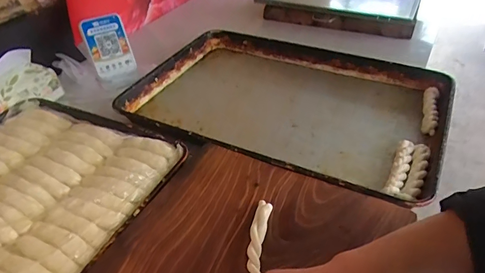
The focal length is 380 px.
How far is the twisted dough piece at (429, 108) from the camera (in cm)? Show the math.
Opposite edges: (432, 86), (429, 135)
Real span ≈ 9.6 cm
Span in the image = √((432 - 429)² + (135 - 86)²) = 49 px
Distance = focal length × real span / span in the image = 380 × 9.6 / 49 = 74.4 cm
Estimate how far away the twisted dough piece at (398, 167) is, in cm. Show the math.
Opposite edges: (409, 141), (391, 194)
Real span ≈ 9.3 cm
Span in the image = √((409 - 391)² + (194 - 141)²) = 56 px
Distance = focal length × real span / span in the image = 380 × 9.3 / 56 = 63.1 cm
